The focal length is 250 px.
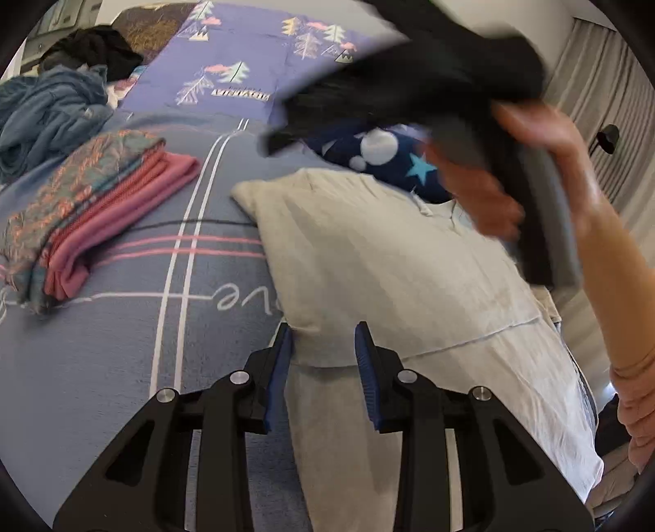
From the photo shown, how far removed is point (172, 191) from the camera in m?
0.20

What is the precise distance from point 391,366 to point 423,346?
0.300 feet

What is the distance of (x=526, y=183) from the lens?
0.08 metres

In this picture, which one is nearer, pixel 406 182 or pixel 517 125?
pixel 517 125

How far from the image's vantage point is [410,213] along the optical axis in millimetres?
312

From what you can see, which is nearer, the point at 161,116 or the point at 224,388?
the point at 224,388

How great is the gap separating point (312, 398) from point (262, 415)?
2.33 inches

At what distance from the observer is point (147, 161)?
18.4cm

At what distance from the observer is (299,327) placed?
13.8 centimetres

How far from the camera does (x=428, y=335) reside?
0.568ft

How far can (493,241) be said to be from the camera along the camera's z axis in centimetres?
40.0

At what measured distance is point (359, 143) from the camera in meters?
0.37

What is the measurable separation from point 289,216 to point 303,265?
4.9cm

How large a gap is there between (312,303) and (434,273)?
0.14m

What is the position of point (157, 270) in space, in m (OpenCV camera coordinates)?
(-0.113, 0.003, 0.143)

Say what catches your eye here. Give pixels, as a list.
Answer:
- grey bedspread (102, 389)

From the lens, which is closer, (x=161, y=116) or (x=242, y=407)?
(x=242, y=407)

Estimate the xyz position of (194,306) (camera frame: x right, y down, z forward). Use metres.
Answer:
(-0.077, 0.024, 0.134)
